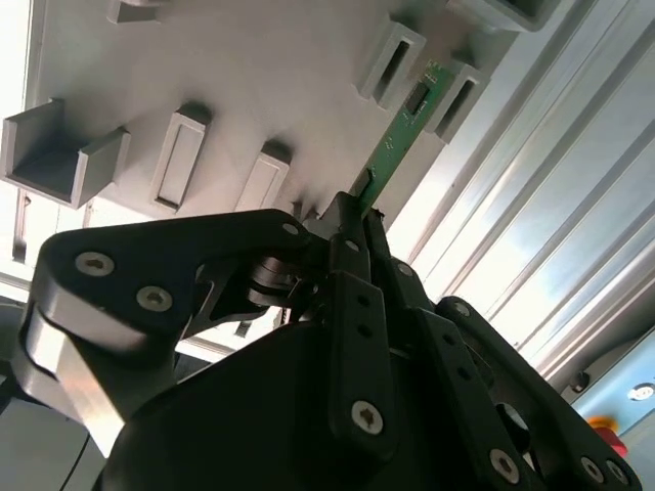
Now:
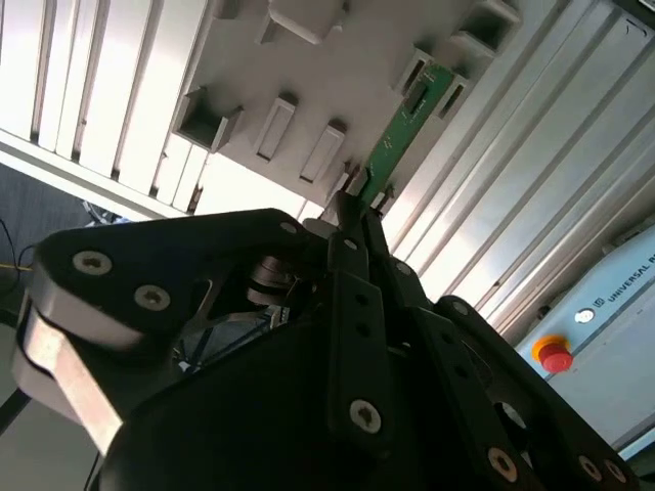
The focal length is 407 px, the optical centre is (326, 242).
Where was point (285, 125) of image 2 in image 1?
[194, 154]
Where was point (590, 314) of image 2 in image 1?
[649, 391]
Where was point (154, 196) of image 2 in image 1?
[21, 259]
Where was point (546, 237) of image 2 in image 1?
[584, 286]
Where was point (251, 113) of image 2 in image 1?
[143, 136]
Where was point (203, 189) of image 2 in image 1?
hidden
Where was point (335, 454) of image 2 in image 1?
on the gripper
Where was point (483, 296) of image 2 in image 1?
hidden
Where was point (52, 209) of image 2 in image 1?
out of view
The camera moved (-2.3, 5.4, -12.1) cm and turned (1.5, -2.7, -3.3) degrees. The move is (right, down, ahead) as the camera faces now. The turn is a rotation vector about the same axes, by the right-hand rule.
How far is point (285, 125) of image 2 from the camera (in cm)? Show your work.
In image 1: (194, 154)
Lens distortion: small
Without the rotation = (194, 154) rotated by (-1.5, 2.7, 3.3) degrees = (220, 159)
Parallax in x = 220 − 285 = -65 px
Pixels from centre = 220 − 326 = -106 px
Depth = (focal length × move right − pixels from centre × move ahead) / parallax = (407 × (-2.3) − (-106) × (-12.1)) / (-65) = (-936.1 − 1282.6) / (-65) = -2218.7 / (-65) = 34.1 cm
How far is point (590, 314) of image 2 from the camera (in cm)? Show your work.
In image 1: (649, 391)
Lens distortion: small
Without the rotation = (649, 391) rotated by (-1.5, 2.7, 3.3) degrees = (675, 429)
Parallax in y = 429 − 314 = 115 px
Pixels from centre = 429 − 242 = 187 px
Depth = (focal length × move down − pixels from centre × move ahead) / parallax = (407 × 5.4 − 187 × (-12.1)) / 115 = (2197.8 − (-2262.7)) / 115 = 4460.5 / 115 = 38.8 cm
